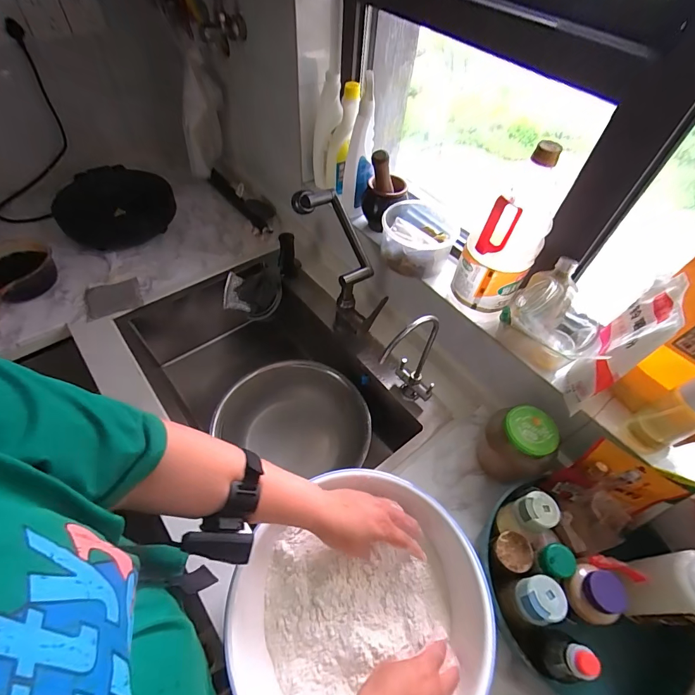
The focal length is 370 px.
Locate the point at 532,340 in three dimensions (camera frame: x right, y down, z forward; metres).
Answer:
(0.308, -0.011, 0.621)

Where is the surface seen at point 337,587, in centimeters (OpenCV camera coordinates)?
(-1.5, 33.2, 52.1)

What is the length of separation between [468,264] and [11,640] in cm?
63.1

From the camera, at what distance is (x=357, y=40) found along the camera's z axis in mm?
724

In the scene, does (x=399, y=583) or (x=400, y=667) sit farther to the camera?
(x=399, y=583)

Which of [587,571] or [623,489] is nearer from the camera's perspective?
[587,571]

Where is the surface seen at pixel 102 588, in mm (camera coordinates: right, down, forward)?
(-145, 142, 224)

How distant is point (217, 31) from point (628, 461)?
43.24 inches

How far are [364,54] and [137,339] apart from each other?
78.9 cm

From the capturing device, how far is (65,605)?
199 mm

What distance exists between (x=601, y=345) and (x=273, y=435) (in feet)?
2.201

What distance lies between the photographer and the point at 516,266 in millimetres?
600

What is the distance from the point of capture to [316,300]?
3.065 ft

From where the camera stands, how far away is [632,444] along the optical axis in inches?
22.13

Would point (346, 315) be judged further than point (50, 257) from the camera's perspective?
No

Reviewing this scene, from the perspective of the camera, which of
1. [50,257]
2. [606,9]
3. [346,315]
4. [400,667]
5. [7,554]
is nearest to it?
[7,554]

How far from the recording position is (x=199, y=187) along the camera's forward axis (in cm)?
112.5

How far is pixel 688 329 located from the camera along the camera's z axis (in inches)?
19.05

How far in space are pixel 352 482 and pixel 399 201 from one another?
0.534 meters

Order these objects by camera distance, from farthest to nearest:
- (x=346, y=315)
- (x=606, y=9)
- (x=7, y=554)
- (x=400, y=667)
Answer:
(x=346, y=315)
(x=606, y=9)
(x=400, y=667)
(x=7, y=554)

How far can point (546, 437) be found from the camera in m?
0.586

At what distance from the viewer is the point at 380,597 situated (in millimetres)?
531

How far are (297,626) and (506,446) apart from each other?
16.48 inches
